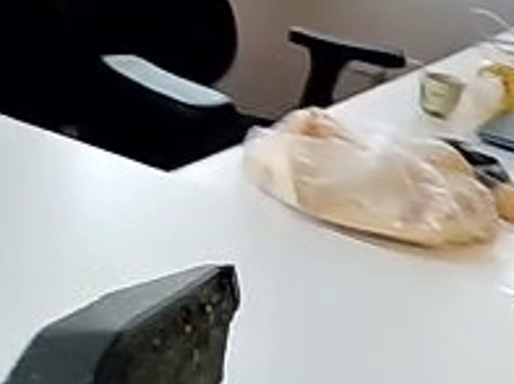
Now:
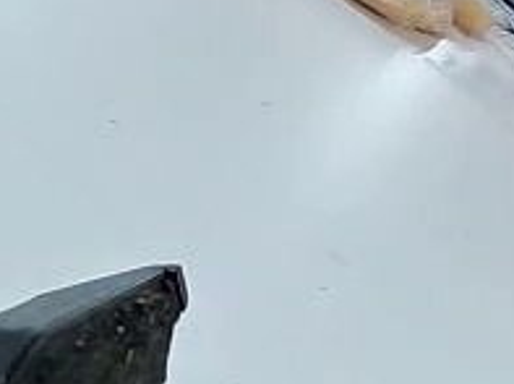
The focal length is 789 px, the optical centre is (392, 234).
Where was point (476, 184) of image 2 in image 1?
out of view
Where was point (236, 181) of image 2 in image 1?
out of view
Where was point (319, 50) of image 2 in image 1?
[359, 309]
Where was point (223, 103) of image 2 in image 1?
out of view
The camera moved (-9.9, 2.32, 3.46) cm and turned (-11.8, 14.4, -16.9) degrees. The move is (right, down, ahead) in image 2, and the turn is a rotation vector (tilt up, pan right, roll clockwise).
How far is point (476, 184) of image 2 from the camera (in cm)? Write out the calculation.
In image 1: out of view, so can't triangulate
Estimated depth ≈ 43.0 cm
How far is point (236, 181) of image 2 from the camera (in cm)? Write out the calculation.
In image 1: out of view, so can't triangulate
Estimated depth ≈ 29.6 cm
